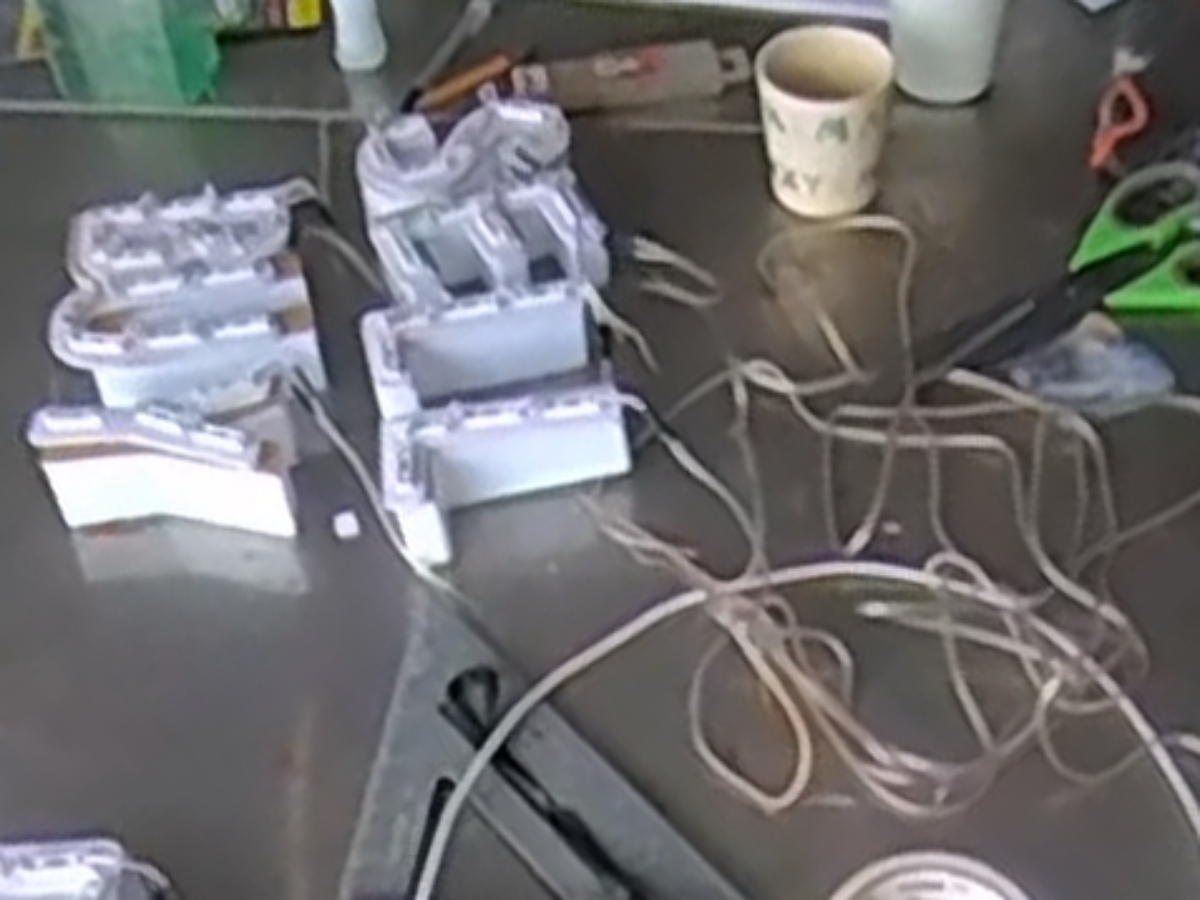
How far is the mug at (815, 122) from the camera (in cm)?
109.3
